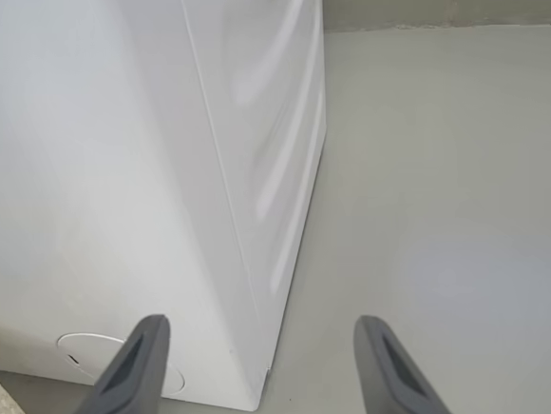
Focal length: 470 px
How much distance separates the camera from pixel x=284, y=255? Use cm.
44.7
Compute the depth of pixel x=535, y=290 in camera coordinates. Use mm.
467
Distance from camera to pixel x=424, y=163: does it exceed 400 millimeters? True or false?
True.
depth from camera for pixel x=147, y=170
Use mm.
203
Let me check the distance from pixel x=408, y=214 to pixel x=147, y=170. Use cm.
42.0
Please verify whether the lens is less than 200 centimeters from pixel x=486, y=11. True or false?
True.
